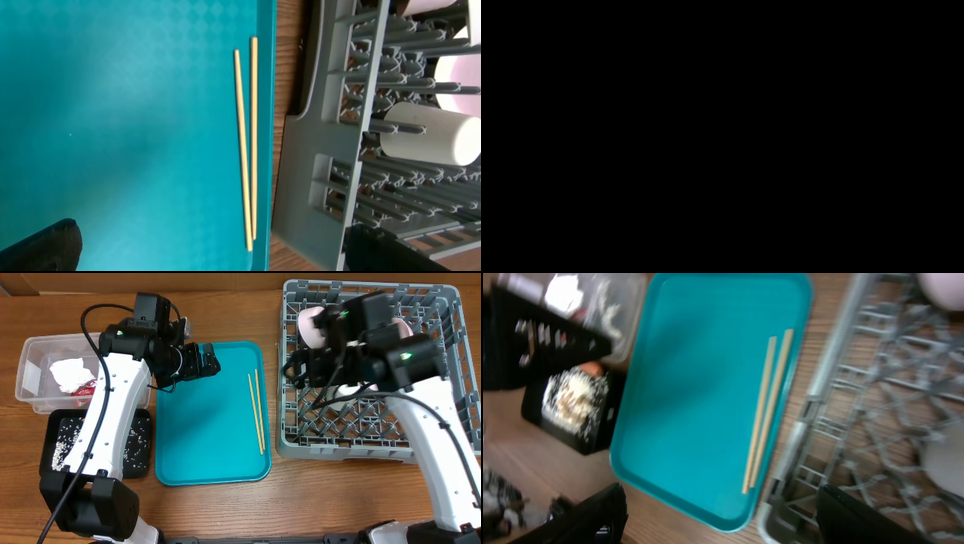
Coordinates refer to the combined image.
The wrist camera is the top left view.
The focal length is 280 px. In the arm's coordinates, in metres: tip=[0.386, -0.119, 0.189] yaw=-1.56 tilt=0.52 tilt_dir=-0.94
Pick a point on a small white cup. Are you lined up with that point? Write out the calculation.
Small white cup: at (433, 135)
Spot straight below the gripper: (128, 139)
Error right in the picture ~ 0.321 m
Error up in the picture ~ 0.002 m
Picture right, in the arm's axes = (cos(yaw), sin(yaw)) = (cos(-1.56), sin(-1.56)) = (0.011, -1.000)
Picture up, in the arm's axes = (-sin(yaw), cos(yaw)) = (1.000, 0.011)
Move = error right * picture right + error up * picture up = 0.321 * (0.011, -1.000) + 0.002 * (1.000, 0.011) = (0.006, -0.321) m
Target = tip + move = (0.386, -0.119) + (0.006, -0.321) = (0.392, -0.440) m
Length of the move = sqrt(0.006**2 + (-0.321)**2) = 0.321 m
Lined up (within 0.02 m)? 0.321 >= 0.02, so no
